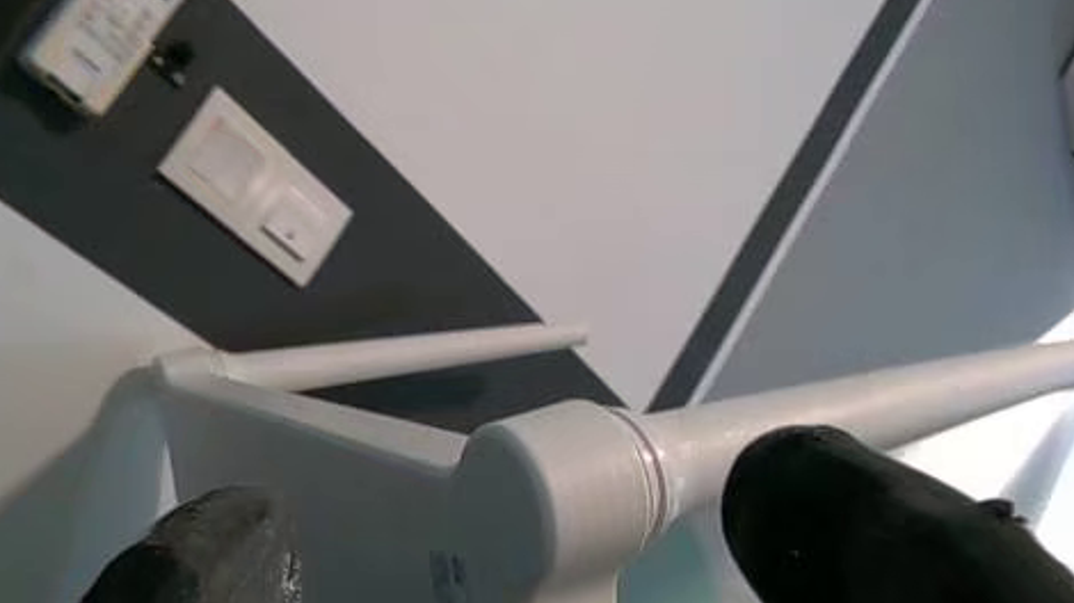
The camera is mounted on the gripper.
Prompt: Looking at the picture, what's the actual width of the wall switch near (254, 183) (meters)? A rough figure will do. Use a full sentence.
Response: From the image, the width of the wall switch near (254, 183) is estimated at 0.07 meters.

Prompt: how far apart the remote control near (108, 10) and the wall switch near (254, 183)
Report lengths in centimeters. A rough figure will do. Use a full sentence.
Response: distance from the remote control near (108, 10) to the wall switch near (254, 183) is roughly 15 centimeters

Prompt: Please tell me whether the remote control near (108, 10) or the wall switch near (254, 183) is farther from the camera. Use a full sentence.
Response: Looking at the remote control near (108, 10) and the wall switch near (254, 183), the one further back is the wall switch.

